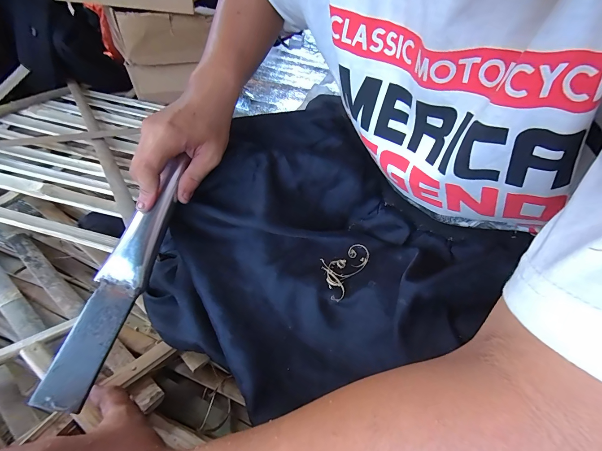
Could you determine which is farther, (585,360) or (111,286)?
(111,286)

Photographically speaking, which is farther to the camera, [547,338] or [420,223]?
[420,223]

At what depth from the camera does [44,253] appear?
39.6 cm

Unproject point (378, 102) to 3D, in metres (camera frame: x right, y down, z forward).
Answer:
(0.069, -0.108, 0.254)

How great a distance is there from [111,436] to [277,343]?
0.14 meters

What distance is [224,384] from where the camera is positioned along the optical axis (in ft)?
0.99

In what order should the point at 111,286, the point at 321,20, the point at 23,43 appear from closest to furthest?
1. the point at 111,286
2. the point at 321,20
3. the point at 23,43

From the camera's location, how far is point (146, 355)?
0.29 meters

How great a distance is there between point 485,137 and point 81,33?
3.295 feet

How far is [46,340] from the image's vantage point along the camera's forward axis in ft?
0.89

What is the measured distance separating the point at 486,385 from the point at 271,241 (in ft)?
0.77

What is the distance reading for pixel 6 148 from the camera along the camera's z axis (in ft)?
1.55

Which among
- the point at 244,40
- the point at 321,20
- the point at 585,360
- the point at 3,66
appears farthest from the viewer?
the point at 3,66

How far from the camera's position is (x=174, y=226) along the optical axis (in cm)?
29.3

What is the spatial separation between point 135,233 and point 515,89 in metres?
0.30

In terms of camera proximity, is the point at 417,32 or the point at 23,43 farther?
the point at 23,43

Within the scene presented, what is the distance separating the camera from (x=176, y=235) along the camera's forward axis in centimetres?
29.3

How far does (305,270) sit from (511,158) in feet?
0.67

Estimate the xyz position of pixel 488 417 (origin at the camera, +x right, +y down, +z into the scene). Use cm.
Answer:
(6.6, 6.8, 10.2)

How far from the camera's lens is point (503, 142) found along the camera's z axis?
0.17m

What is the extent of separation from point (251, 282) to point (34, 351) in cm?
19.6

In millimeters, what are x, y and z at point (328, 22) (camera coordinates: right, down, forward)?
(27, -197, 279)

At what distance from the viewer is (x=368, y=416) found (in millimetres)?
127
